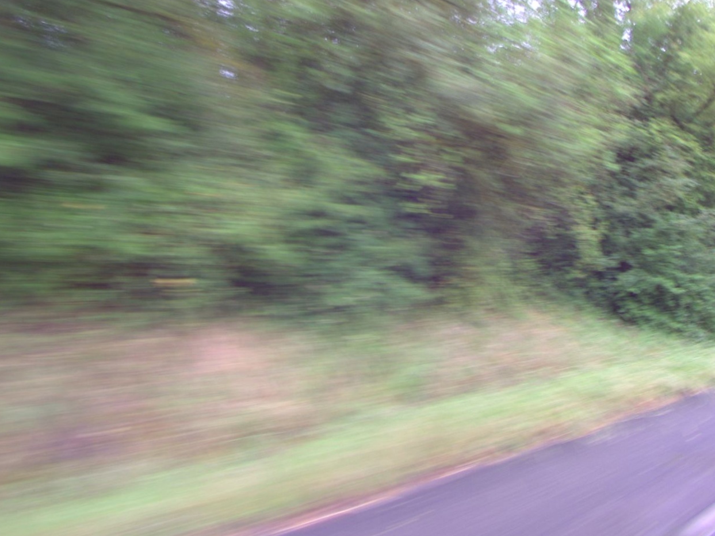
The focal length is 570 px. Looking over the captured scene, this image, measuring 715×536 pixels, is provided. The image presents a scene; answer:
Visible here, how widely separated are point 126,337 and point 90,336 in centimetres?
31

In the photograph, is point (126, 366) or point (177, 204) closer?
point (126, 366)

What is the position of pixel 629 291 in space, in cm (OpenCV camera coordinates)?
(573, 47, 1177)

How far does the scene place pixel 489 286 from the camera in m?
8.91

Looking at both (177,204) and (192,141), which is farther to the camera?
(192,141)

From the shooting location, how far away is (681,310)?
1161 centimetres

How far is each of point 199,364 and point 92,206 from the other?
173 cm

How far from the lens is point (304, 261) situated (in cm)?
698

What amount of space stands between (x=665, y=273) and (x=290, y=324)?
31.1ft

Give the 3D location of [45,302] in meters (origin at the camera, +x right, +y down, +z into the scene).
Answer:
(-2.81, 0.31, 5.30)

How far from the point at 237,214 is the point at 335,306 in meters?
1.60

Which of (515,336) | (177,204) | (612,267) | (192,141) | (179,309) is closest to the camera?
(177,204)

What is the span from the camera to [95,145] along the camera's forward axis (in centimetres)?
641

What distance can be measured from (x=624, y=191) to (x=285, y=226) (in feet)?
29.4

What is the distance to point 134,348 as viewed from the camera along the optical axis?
5.23 metres

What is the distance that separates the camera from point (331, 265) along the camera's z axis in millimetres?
6998

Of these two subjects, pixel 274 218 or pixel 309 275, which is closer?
pixel 274 218

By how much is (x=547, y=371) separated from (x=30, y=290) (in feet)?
20.0

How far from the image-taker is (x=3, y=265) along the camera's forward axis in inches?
212

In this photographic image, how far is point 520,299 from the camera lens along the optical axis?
33.5 feet

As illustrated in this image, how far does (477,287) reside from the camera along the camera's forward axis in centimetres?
881

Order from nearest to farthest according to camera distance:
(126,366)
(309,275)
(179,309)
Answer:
(126,366)
(179,309)
(309,275)

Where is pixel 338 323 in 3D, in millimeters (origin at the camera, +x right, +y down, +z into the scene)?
(-222, 645, 6899)
